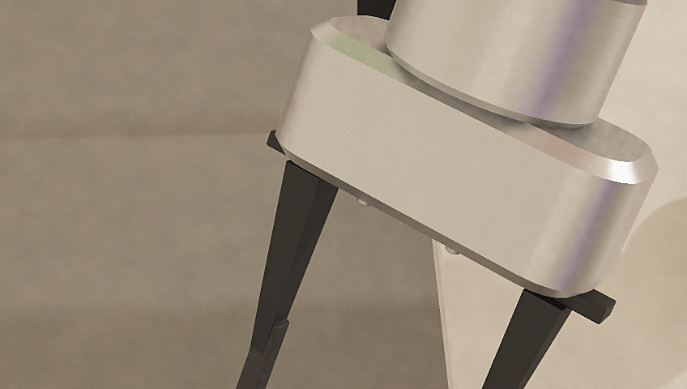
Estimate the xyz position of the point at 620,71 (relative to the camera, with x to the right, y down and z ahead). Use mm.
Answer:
(219, -97, 941)

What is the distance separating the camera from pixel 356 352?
162.9 centimetres

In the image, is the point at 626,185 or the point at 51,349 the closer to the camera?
the point at 626,185

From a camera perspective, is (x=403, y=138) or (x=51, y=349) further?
(x=51, y=349)

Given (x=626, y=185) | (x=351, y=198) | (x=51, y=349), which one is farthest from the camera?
(x=351, y=198)

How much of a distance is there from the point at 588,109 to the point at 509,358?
86 millimetres

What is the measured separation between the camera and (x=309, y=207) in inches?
16.32

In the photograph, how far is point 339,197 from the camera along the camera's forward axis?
179.7cm

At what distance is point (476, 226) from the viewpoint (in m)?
0.364

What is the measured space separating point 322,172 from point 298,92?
27mm

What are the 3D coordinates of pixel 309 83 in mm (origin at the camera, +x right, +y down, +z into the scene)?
(-11, -36, 385)

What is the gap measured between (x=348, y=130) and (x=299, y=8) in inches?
67.06

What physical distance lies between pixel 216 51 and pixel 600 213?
1680 millimetres

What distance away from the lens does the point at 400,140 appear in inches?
14.63

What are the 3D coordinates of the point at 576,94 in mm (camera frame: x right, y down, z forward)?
(69, -30, 354)

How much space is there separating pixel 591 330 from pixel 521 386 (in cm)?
41.0

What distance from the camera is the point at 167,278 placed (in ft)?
5.588

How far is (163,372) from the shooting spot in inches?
63.31

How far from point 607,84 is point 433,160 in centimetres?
5.8

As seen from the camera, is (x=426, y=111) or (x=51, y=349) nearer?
(x=426, y=111)

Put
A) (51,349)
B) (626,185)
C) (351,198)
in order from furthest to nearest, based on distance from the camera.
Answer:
(351,198) → (51,349) → (626,185)

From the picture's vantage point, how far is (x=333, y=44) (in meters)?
0.379

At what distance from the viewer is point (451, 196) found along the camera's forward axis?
366mm
